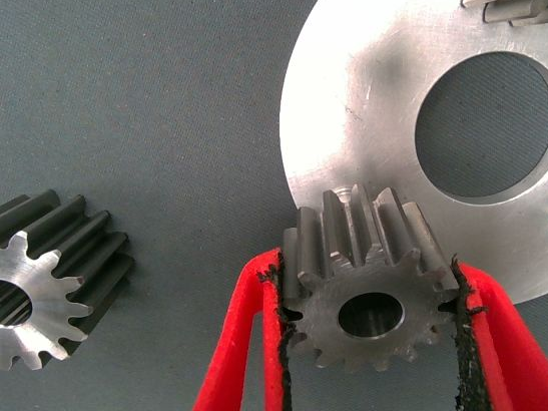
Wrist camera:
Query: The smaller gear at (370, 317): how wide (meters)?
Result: 0.038
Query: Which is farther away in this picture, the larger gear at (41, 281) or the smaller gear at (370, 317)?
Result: larger gear
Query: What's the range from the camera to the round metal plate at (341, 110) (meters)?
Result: 0.126
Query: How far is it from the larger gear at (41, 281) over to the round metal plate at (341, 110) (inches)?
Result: 4.1
